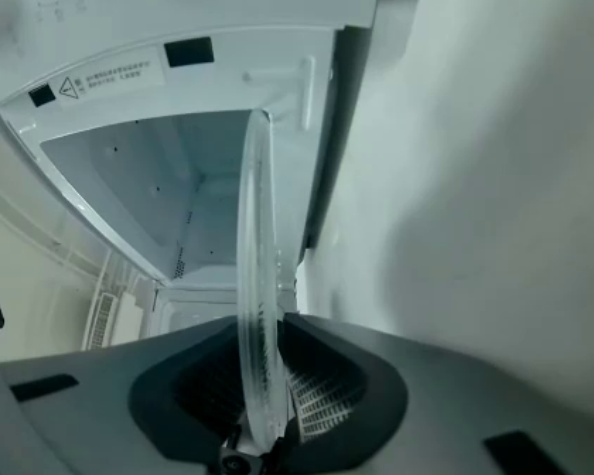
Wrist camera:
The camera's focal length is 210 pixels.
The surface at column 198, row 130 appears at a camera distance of 35 cm.
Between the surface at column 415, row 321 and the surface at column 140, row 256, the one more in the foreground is the surface at column 415, row 321.
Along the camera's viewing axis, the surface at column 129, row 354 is 6 cm out.
